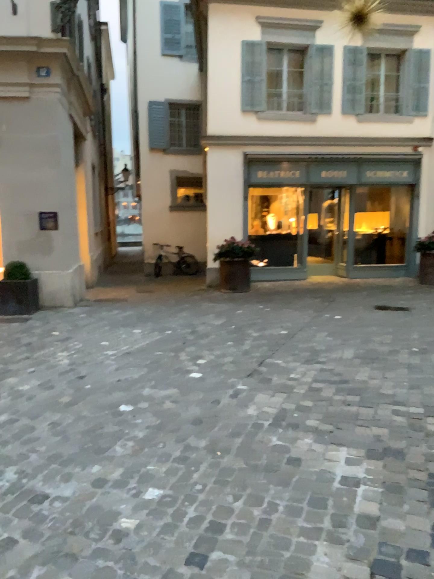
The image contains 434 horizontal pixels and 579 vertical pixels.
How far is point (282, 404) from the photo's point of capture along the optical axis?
11.4ft

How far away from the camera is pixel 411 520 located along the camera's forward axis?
2.17 meters

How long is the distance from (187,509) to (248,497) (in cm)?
30

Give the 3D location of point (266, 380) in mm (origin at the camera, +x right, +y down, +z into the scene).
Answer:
(420, 802, 4004)

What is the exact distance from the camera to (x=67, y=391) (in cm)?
378

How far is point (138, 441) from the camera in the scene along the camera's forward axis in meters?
2.94

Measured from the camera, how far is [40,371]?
14.0ft

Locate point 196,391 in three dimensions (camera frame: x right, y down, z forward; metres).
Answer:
(-0.15, 0.84, 3.75)

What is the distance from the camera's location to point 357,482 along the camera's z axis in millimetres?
2457

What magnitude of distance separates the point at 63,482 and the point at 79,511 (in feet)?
0.96

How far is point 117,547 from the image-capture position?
2023mm

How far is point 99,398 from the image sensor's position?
11.9ft

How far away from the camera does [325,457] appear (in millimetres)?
2707

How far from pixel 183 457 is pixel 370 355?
8.27 ft

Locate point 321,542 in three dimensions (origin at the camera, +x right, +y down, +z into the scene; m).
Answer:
(0.44, 1.09, 2.03)

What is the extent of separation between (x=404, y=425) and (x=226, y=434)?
1137 mm
